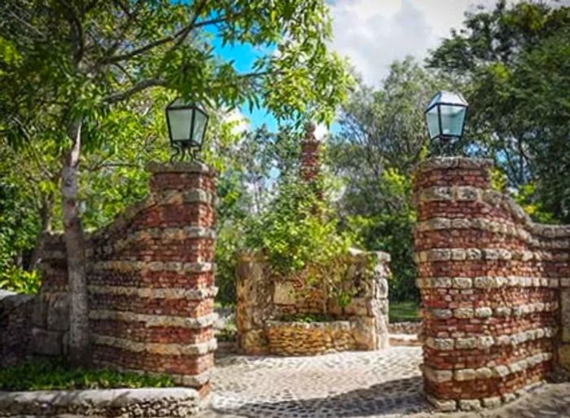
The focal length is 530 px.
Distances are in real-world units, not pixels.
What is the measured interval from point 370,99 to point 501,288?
20440mm

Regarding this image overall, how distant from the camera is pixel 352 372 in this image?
8.73m

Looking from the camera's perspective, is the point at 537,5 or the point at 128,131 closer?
the point at 128,131

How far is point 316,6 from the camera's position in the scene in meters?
6.47

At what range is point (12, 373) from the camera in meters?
6.57

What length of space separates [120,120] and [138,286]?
8.11 ft

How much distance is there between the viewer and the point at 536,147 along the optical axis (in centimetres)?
1830

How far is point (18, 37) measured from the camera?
6.62 meters

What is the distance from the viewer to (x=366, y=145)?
25719 millimetres

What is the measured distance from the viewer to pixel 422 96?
24.4m

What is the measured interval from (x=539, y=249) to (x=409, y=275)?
10.5 metres

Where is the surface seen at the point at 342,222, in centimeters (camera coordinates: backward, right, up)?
(-2273, 247, -60)

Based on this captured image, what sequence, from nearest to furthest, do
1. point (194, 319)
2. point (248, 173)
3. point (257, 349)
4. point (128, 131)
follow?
point (194, 319) → point (128, 131) → point (257, 349) → point (248, 173)

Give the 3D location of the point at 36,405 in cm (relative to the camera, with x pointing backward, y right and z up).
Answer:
(-591, -278, -219)

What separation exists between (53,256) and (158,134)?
3.43 metres

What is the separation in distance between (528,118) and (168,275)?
15011mm

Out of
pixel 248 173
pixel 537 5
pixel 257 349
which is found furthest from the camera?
pixel 248 173

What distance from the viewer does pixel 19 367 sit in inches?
274

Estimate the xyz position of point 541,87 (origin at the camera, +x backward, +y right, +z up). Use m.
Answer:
(-16.33, 7.94, 3.75)

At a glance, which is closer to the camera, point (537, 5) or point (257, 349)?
point (257, 349)

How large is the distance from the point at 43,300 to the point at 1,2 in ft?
13.1

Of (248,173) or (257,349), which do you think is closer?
(257,349)

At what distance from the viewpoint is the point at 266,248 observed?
36.2ft
